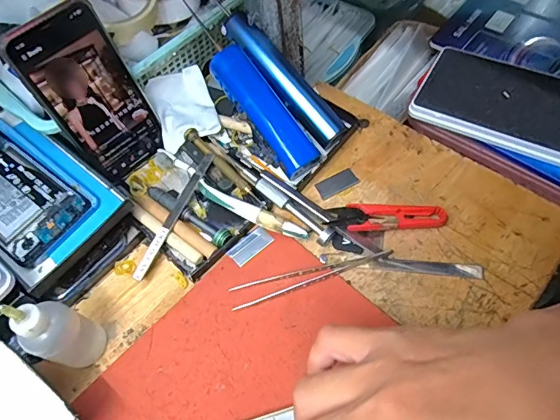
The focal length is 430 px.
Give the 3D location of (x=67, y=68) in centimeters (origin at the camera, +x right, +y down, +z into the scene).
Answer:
(-16.8, -11.2, 34.3)

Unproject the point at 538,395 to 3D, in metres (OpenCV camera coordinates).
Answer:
(0.105, 0.075, 0.176)

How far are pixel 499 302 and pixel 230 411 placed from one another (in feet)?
0.715

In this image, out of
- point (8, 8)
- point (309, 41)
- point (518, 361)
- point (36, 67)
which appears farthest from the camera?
point (309, 41)

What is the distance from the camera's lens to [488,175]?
388 mm

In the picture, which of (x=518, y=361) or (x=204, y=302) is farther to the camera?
(x=204, y=302)

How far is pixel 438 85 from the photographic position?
0.453m

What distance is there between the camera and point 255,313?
1.125 feet

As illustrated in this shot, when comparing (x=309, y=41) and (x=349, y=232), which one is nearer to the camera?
(x=349, y=232)

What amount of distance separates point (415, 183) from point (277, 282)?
0.508 feet

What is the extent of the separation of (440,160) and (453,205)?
0.048 meters

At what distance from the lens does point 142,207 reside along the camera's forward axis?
0.389 metres

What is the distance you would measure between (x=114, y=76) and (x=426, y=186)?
28.9 cm

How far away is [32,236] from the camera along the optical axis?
34.8 cm

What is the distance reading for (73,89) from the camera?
0.353 metres

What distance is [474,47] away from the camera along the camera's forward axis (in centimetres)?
48.5

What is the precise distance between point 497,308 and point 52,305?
1.067 ft

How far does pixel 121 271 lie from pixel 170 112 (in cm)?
16.5

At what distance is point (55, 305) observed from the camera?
300mm

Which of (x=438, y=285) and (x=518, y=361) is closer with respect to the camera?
(x=518, y=361)

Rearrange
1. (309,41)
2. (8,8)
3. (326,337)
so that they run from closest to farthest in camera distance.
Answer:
(326,337)
(8,8)
(309,41)

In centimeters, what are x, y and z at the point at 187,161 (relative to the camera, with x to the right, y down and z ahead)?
(-8.9, -4.7, 41.6)

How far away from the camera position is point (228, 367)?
32.6 cm
